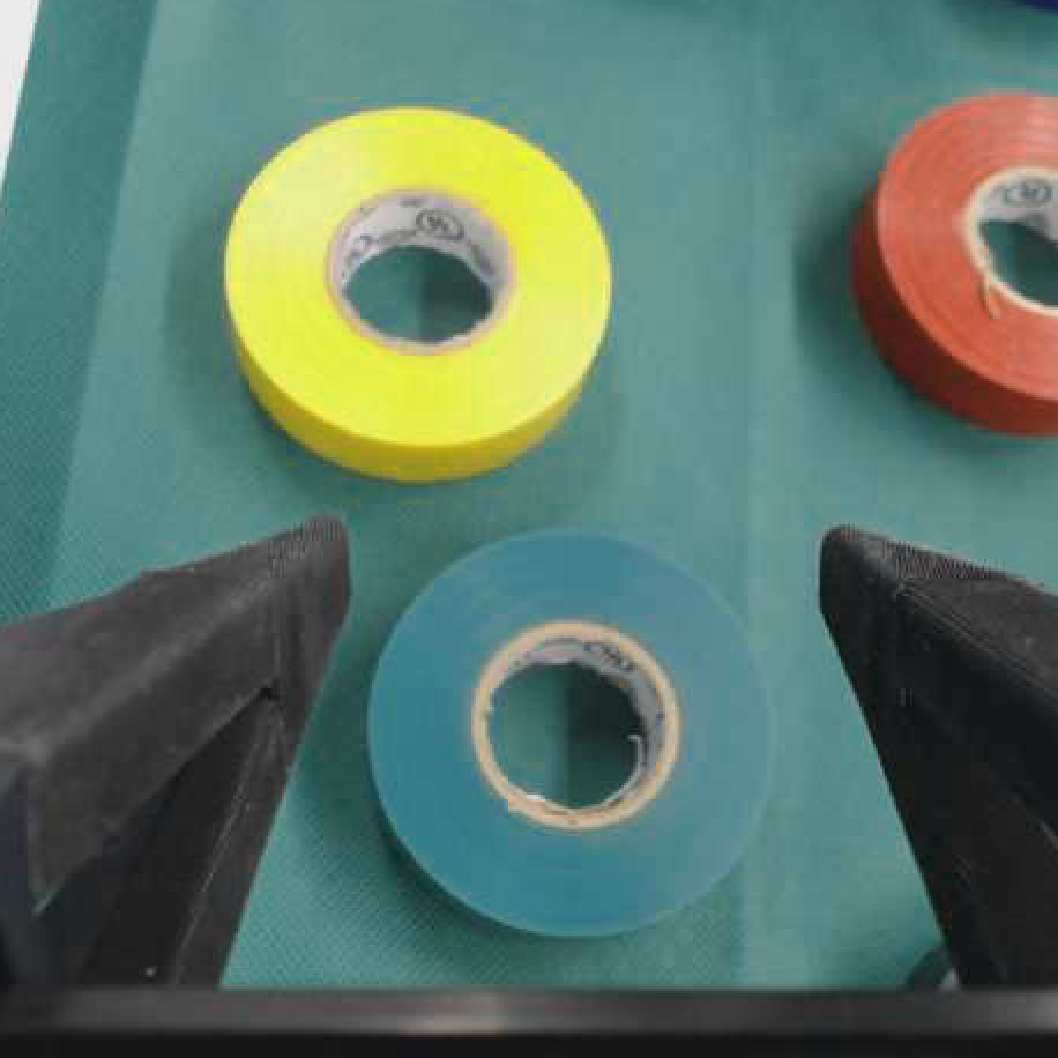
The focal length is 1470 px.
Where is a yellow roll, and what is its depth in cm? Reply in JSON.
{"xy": [400, 410], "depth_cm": 27.1}
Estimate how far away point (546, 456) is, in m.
0.293
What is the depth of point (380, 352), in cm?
27.5
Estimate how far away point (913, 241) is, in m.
0.304
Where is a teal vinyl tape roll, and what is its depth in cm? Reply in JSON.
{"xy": [544, 867], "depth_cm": 24.5}
